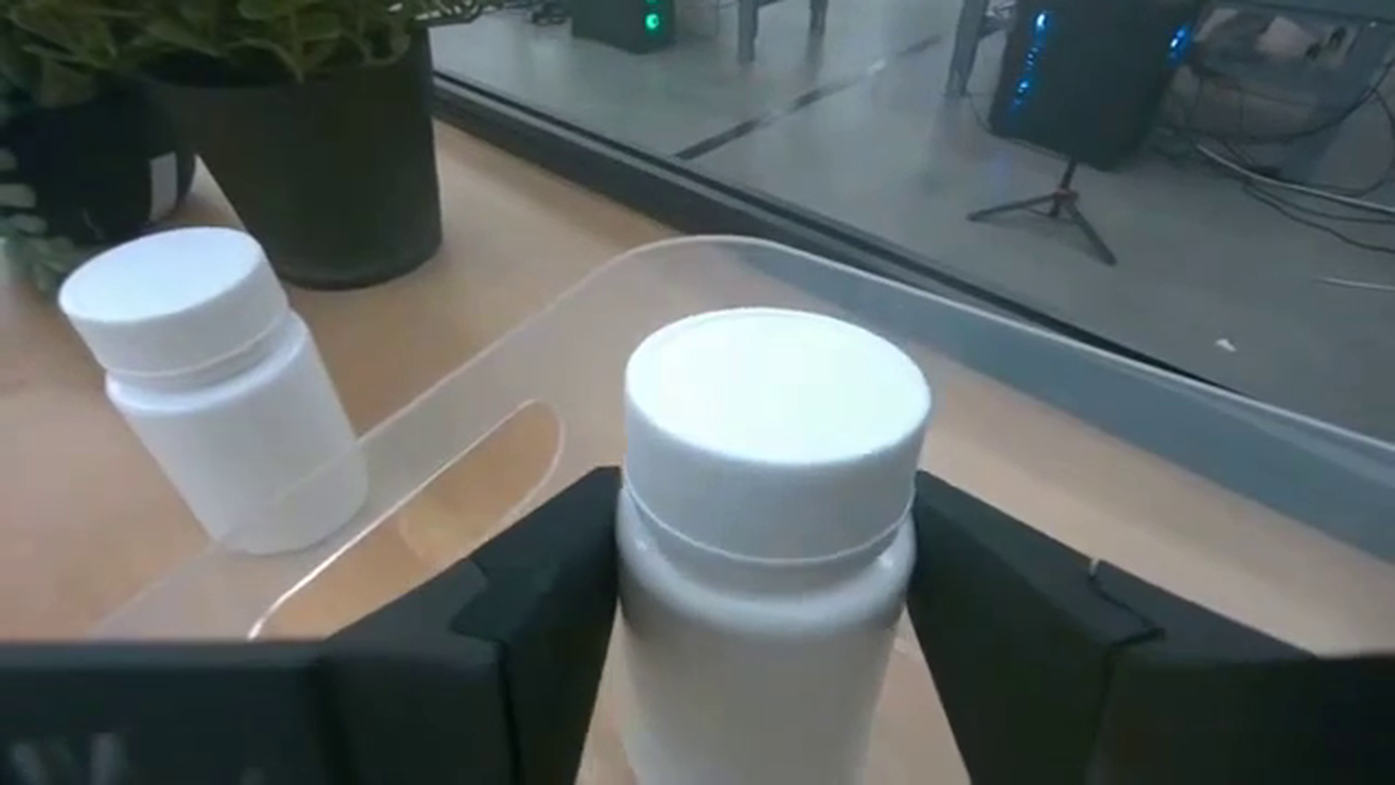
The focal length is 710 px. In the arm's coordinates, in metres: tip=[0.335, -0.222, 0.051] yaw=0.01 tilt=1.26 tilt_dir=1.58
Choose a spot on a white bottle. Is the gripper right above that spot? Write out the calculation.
White bottle: pixel (768, 535)
Spot straight below the gripper: (766, 513)
Error right in the image ≈ -0.002 m
Error up in the image ≈ -0.024 m
Image right, in the arm's axes = (cos(yaw), sin(yaw)) = (cos(0.01), sin(0.01)) = (1.000, 0.010)
Image up, in the arm's axes = (-sin(yaw), cos(yaw)) = (-0.010, 1.000)
Move = error right × image right + error up × image up = -0.002 × (1.000, 0.010) + (-0.024) × (-0.010, 1.000) = (-0.002, -0.024) m
Target = tip + move = (0.335, -0.222) + (-0.002, -0.024) = (0.333, -0.246) m
Length of the move = √((-0.002)² + (-0.024)²) = 0.024 m
Lined up (within 0.02 m)? 0.024 ≥ 0.02, so no
